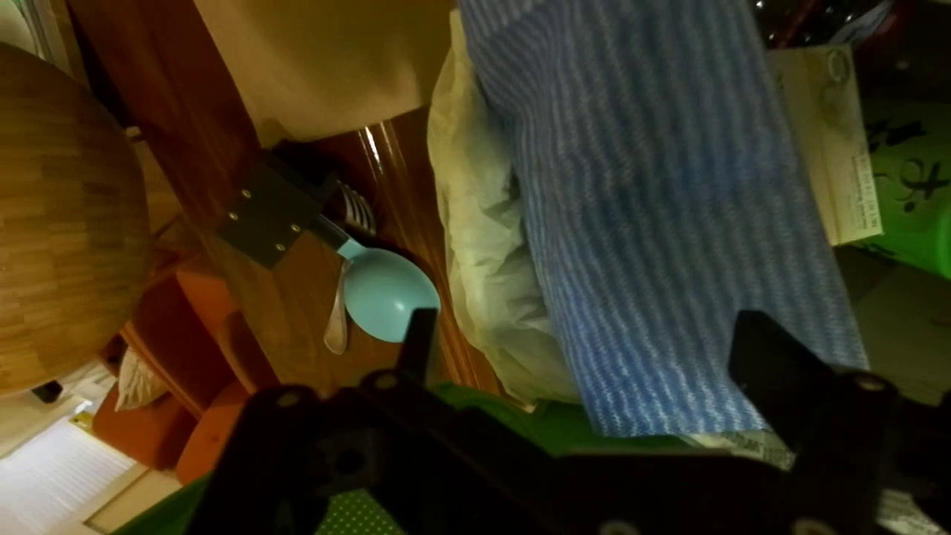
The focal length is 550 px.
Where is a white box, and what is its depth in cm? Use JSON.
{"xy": [832, 141], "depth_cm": 21.6}
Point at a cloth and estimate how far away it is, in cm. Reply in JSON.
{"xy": [669, 208], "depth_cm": 17.2}
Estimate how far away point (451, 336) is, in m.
0.395
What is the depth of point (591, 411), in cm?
22.3
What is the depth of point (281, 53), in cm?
31.5
